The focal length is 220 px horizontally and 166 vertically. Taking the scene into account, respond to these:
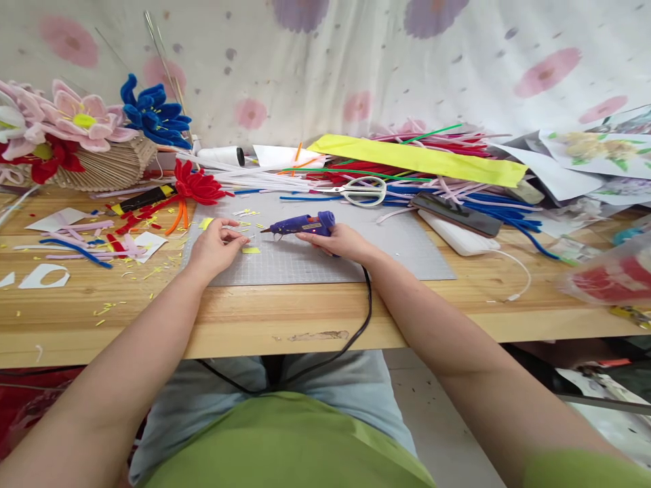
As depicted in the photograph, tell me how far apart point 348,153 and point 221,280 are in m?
0.469

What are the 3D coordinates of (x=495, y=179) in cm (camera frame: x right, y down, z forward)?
(31.1, -16.2, 49.6)

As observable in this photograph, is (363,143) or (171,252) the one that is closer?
(171,252)

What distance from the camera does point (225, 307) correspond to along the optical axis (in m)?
0.283

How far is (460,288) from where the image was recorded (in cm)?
41.1

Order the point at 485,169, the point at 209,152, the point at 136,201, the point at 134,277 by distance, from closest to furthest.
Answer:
1. the point at 134,277
2. the point at 136,201
3. the point at 209,152
4. the point at 485,169

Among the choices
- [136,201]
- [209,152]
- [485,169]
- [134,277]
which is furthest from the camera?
[485,169]

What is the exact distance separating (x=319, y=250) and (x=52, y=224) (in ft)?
1.615

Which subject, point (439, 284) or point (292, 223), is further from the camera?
point (439, 284)

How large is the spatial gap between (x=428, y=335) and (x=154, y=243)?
0.430 metres

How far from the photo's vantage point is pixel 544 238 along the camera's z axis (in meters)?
0.554

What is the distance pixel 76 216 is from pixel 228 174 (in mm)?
318

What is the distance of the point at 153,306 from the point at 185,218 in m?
0.239

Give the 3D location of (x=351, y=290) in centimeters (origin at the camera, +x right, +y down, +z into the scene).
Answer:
(3.6, 9.4, 34.9)

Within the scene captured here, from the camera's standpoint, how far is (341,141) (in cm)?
53.6

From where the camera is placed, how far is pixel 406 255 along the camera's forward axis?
0.430m

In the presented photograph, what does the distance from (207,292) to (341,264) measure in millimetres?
220

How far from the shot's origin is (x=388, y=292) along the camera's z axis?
12.40 inches

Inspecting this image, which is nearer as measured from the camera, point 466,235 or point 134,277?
point 134,277

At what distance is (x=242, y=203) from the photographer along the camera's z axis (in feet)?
1.410

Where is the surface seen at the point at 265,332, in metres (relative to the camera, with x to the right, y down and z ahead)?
(-0.080, 0.158, 0.277)

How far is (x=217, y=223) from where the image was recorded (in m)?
0.291

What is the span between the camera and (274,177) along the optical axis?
1.573 ft
